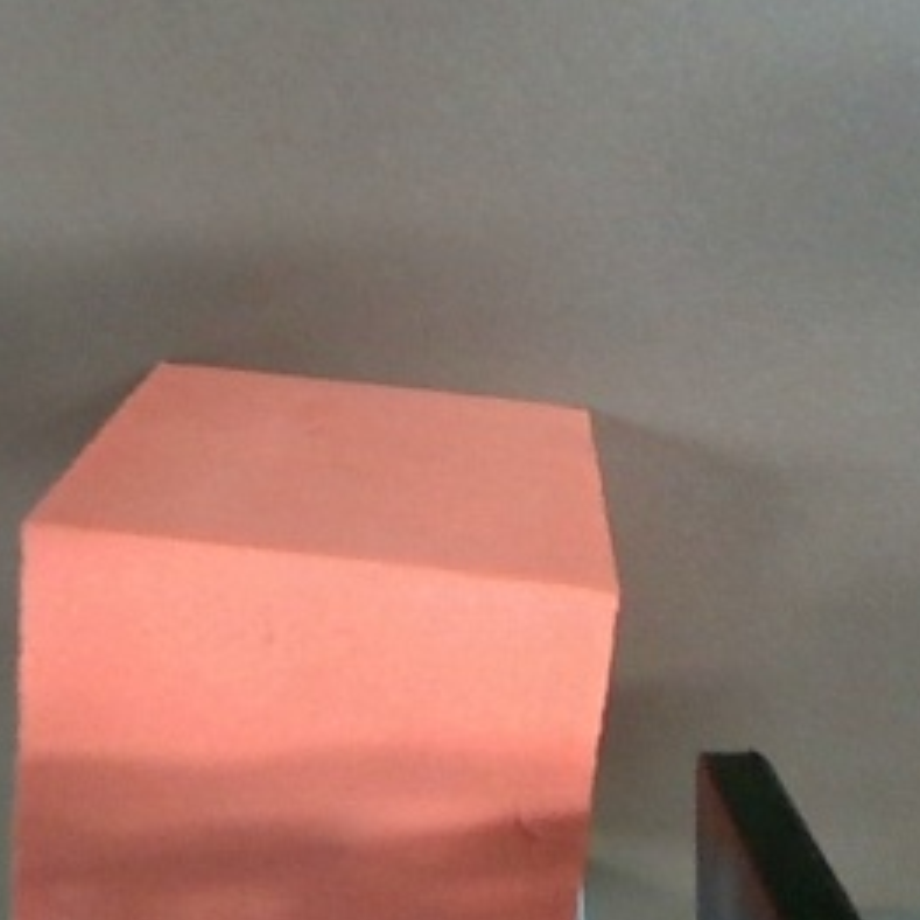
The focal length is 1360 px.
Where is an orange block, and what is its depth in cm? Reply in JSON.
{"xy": [320, 715], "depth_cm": 12.9}
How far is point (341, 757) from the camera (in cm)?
12.9
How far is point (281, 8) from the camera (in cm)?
17.5
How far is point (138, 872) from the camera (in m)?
0.134
